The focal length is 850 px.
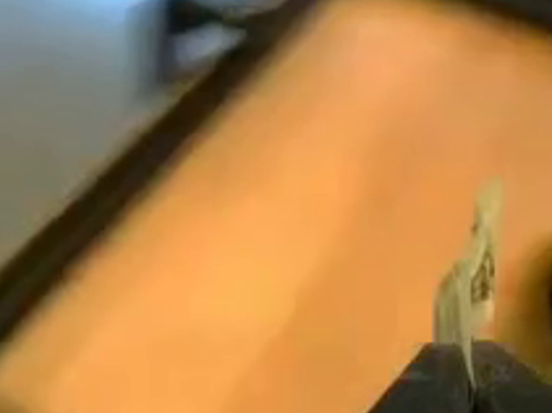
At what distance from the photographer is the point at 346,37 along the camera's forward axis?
0.58 metres

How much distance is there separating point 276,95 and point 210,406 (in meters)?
0.22

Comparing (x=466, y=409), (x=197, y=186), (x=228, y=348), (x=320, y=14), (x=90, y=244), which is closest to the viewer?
(x=466, y=409)

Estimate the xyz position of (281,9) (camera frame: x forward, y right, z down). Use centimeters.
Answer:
(56.9, 0.5, -13.1)

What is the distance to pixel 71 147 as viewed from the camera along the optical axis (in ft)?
5.67

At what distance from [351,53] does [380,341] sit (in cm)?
23.3

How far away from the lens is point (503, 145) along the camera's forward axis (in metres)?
0.52

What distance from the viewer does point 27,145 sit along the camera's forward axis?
1728 millimetres

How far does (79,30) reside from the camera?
2018 millimetres

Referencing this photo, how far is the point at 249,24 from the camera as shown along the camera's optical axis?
529 mm

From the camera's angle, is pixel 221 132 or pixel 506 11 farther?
pixel 506 11

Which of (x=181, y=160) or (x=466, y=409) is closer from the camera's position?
(x=466, y=409)

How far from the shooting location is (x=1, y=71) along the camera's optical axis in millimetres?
1885

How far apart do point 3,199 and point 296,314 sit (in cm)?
130.7

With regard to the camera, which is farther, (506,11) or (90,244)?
(506,11)

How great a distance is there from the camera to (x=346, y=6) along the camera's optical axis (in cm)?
60.5

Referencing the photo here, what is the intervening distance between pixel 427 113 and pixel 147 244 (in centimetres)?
20.1

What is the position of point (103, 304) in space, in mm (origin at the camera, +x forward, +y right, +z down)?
(407, -80, 47)

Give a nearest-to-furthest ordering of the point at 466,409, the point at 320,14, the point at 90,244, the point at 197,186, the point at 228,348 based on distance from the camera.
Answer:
the point at 466,409, the point at 228,348, the point at 90,244, the point at 197,186, the point at 320,14

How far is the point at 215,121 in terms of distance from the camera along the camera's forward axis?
506 mm

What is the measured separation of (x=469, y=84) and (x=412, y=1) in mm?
100

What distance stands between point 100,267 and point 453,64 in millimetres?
283

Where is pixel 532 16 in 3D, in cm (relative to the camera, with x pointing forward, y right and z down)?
(60.3, 18.6, -13.7)
